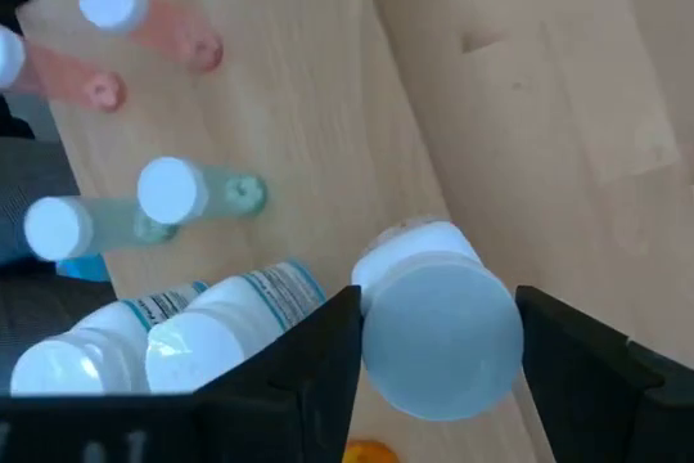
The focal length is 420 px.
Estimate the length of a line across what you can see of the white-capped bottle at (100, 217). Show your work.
Actual span ≈ 2.5 cm
Edges: (100, 198), (100, 252)
Span in pixels = 252 − 198 = 54 px
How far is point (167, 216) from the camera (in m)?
0.165
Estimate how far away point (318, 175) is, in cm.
21.8
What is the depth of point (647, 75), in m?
0.230
